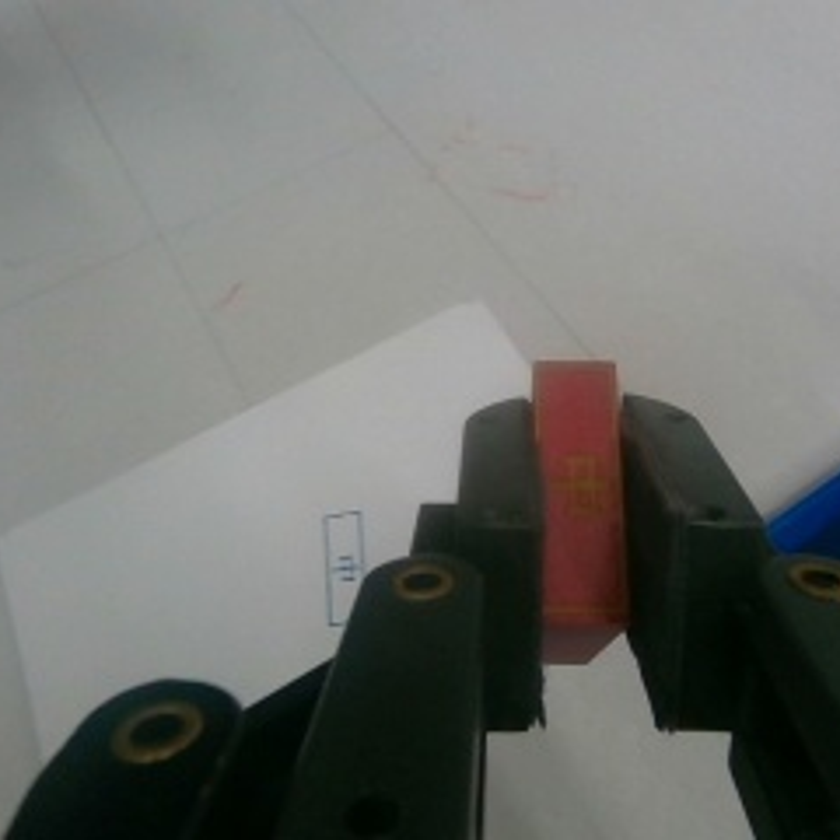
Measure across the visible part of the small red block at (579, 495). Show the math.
Physical size ~ 3.9 cm
Opposite edges: (575, 360), (585, 658)
Size in pixels = sqrt((585 - 575)**2 + (658 - 360)**2) = 298 px
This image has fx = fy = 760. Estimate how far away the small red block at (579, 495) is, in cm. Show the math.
Depth = focal length * physical size / size in pixels = 760 * 3.9 / 298 = 9.9 cm
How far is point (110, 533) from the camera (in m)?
0.20
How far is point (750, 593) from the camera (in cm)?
7.3
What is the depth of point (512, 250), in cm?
24.7
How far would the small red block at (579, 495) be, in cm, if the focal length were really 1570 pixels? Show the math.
Depth = focal length * physical size / size in pixels = 1570 * 3.9 / 298 = 20.5 cm
